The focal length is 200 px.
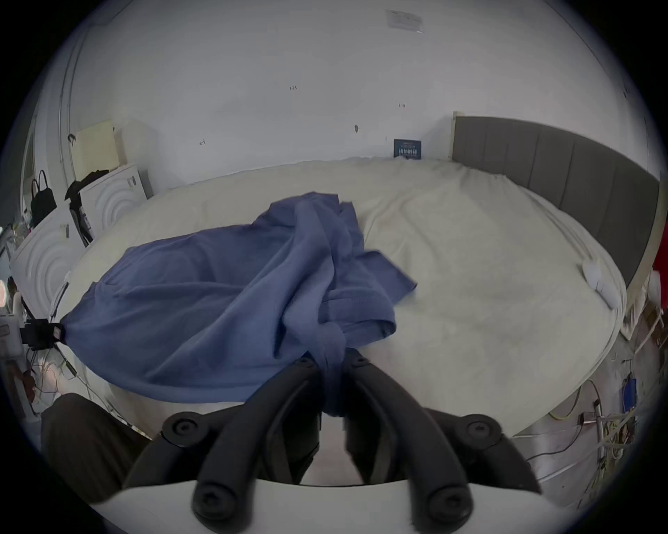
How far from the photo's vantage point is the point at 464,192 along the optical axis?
44.9cm

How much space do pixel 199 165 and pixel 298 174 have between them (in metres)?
0.938

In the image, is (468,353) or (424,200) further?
(424,200)

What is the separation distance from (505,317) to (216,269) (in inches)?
14.31

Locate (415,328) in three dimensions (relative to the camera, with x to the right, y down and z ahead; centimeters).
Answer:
(7.9, 6.0, 17.6)

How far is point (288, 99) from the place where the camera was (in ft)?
2.764

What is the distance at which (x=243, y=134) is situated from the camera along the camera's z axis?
951mm

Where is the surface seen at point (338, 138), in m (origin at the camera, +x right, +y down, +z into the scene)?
(0.026, -0.753, 1.003)

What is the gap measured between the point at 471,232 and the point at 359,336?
0.993ft

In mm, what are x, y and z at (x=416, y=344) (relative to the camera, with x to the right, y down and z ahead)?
(75, 71, 163)

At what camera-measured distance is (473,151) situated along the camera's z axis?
2.345 feet

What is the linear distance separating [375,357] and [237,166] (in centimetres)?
134.5

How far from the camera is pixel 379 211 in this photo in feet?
1.197

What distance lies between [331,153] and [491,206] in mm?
949

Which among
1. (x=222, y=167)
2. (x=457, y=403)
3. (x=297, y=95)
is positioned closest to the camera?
(x=457, y=403)

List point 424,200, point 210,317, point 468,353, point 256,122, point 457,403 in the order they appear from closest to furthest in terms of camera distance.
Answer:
point 457,403 < point 468,353 < point 210,317 < point 424,200 < point 256,122

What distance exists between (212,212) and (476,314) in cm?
58.2

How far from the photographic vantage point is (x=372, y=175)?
1.926 feet

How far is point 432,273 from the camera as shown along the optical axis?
9.17 inches

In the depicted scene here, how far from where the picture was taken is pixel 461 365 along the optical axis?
0.140m

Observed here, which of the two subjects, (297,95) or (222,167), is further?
(222,167)

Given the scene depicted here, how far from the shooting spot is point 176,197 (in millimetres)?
724

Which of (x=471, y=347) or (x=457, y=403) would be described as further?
(x=471, y=347)
